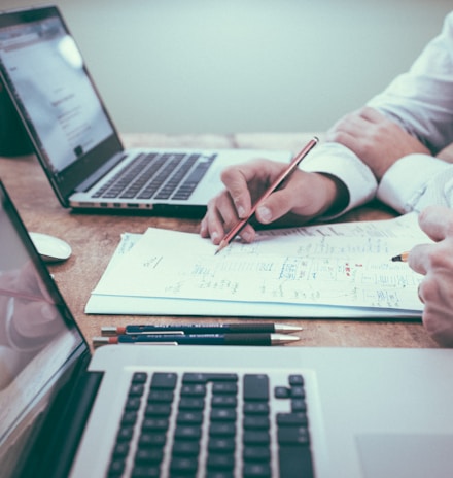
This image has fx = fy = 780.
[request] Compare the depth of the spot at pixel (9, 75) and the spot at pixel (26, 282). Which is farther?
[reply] The spot at pixel (9, 75)
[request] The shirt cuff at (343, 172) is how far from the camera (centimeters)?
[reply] 76.8 cm
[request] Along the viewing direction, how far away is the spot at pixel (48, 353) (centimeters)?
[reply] 51.8 cm
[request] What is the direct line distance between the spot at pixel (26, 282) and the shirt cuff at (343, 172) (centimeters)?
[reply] 36.5 cm
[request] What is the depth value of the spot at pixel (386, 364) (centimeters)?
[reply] 52.9 cm
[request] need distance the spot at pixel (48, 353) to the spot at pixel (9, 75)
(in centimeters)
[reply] 33.0 cm
